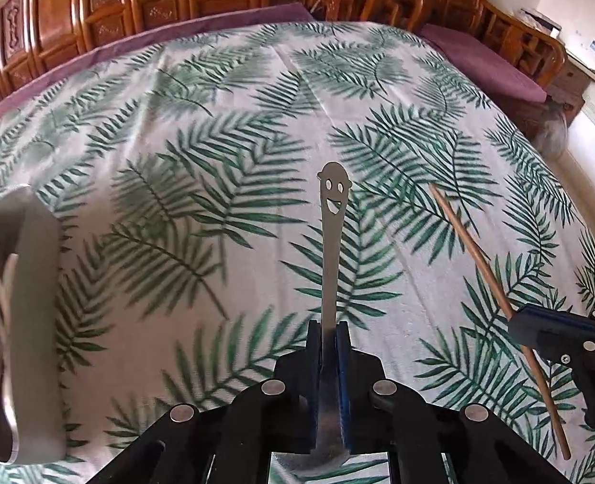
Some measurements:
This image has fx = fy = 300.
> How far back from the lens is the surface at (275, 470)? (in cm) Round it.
About 13 centimetres.
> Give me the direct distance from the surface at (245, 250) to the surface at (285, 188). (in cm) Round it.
About 6 centimetres.
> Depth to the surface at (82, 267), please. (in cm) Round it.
About 19 centimetres.
